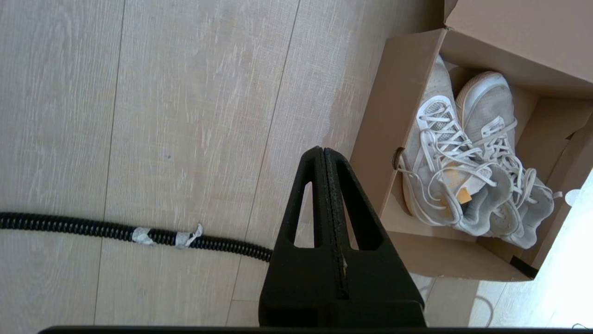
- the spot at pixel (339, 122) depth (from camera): 470 millimeters
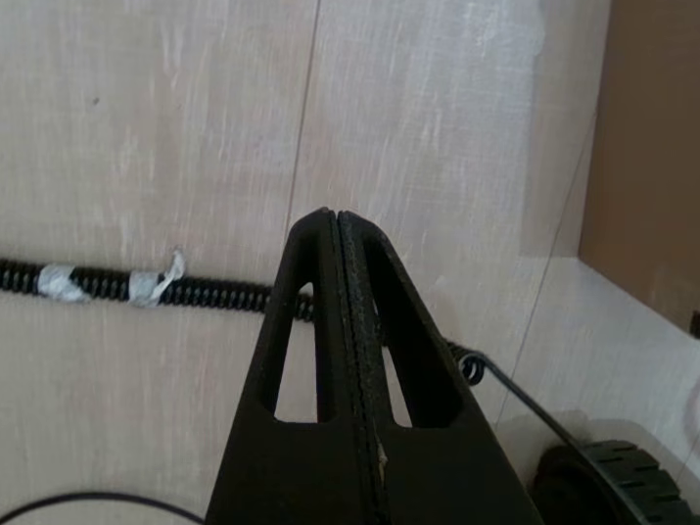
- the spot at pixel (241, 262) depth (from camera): 446 millimeters
